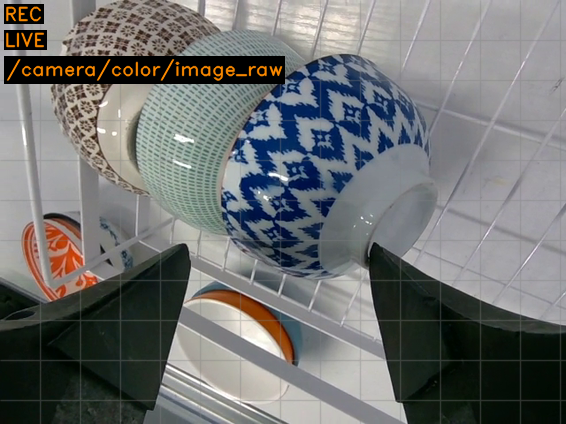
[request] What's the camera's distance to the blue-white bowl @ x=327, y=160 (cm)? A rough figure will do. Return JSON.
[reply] {"estimate_cm": 13}
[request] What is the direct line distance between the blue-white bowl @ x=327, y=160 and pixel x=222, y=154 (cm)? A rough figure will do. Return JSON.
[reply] {"estimate_cm": 5}
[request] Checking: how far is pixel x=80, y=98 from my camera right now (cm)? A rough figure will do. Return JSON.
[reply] {"estimate_cm": 16}
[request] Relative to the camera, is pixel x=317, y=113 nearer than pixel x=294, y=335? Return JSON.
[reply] {"estimate": true}
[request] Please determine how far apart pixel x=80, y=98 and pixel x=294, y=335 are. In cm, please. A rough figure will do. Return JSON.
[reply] {"estimate_cm": 23}
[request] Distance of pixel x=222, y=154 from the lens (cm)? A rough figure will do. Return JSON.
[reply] {"estimate_cm": 15}
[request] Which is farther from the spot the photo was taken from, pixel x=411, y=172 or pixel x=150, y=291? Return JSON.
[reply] {"estimate": "pixel x=411, y=172"}
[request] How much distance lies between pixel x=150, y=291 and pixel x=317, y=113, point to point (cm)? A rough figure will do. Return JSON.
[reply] {"estimate_cm": 9}
